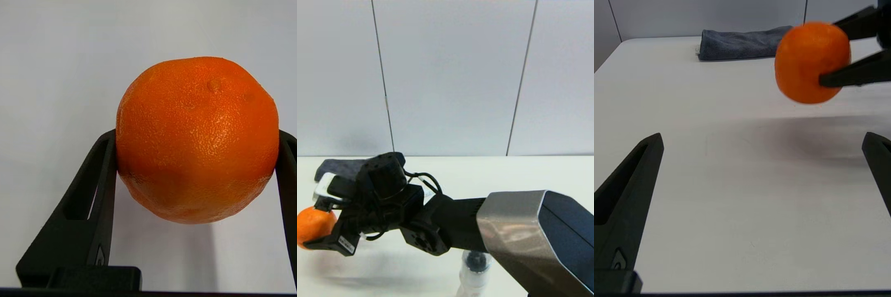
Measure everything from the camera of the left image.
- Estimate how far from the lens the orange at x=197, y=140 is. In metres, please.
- About 0.092 m
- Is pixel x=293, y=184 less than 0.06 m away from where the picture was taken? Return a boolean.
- False
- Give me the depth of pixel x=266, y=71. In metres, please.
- About 0.291 m
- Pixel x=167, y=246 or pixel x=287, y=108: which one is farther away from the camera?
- Pixel x=287, y=108
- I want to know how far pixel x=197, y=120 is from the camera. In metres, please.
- About 0.094 m
